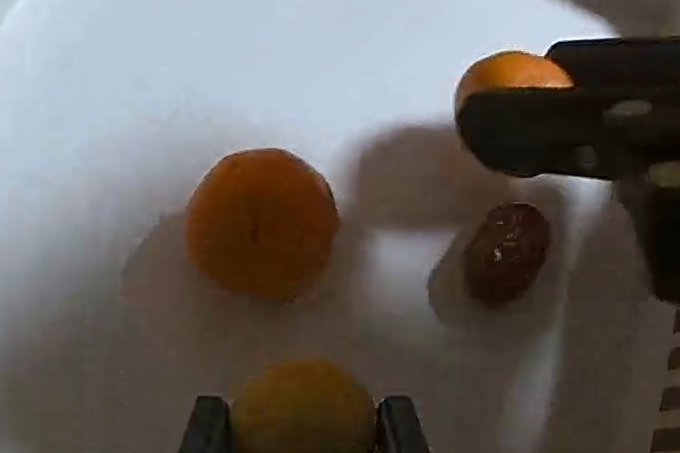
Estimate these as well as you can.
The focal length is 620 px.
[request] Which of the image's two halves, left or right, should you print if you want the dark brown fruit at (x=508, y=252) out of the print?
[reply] left
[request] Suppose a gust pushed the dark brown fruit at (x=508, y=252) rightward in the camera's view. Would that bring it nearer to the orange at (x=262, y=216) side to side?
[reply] no
